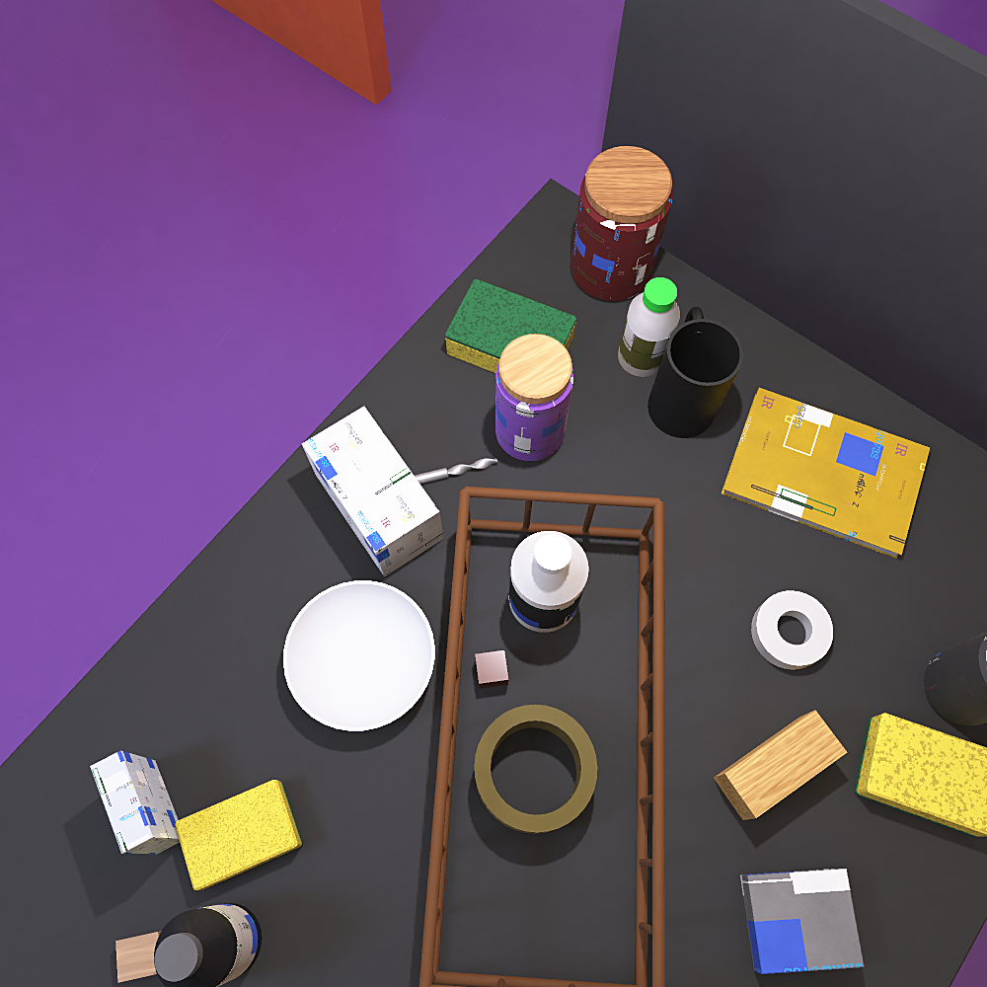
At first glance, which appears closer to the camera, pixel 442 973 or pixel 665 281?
pixel 442 973

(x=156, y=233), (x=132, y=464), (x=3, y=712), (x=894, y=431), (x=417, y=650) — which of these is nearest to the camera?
(x=417, y=650)

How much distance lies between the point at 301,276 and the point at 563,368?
1041mm

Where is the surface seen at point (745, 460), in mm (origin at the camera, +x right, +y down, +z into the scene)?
(248, -33, 926)

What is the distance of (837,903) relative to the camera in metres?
0.77

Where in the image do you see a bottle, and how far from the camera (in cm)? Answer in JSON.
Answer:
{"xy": [547, 580], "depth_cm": 76.8}

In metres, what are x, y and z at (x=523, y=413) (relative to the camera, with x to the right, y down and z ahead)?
(0.027, -0.071, 0.835)

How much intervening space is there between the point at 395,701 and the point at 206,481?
2.842ft

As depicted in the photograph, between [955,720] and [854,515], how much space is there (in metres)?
0.20

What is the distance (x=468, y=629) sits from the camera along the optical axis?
0.88 metres

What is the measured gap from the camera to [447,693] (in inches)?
29.93

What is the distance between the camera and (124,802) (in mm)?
740

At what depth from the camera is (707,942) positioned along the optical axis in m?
0.78

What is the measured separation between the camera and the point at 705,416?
90.5 centimetres

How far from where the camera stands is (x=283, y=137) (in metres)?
1.84

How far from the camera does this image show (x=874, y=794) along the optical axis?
2.608ft

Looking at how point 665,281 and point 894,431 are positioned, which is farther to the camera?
point 894,431

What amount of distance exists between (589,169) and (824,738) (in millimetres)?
557
